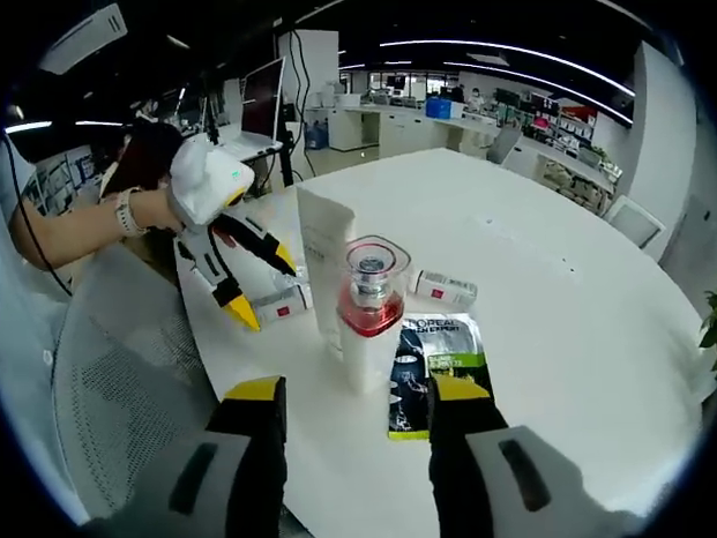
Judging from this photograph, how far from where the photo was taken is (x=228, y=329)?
0.29 m

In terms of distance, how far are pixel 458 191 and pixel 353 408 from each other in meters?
0.61

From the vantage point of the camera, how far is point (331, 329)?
0.22 metres

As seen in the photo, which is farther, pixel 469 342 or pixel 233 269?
pixel 233 269

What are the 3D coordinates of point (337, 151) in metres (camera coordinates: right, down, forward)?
(-0.331, -1.869, 3.562)

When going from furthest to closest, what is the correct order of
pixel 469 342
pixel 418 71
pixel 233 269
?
1. pixel 418 71
2. pixel 233 269
3. pixel 469 342

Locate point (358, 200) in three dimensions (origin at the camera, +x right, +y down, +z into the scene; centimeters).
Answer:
(0.0, -16.4, 56.8)

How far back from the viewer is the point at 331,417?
0.21 m

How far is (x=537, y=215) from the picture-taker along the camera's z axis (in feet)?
1.76

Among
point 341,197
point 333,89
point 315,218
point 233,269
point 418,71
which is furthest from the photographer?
point 418,71

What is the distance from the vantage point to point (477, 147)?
2612 millimetres

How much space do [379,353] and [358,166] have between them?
72.6 cm

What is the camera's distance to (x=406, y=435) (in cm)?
19.2

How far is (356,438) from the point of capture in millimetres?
194

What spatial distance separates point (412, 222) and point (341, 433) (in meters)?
0.41

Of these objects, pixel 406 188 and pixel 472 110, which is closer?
pixel 406 188

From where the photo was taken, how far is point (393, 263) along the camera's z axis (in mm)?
134

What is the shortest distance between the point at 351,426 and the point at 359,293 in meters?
0.15

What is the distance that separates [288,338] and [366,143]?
12.639ft

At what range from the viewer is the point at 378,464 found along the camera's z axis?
17.2cm

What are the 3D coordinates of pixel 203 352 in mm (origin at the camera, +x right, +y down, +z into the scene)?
(-204, 110, 260)

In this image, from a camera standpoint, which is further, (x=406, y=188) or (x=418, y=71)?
(x=418, y=71)

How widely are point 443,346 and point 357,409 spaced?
12.2 centimetres
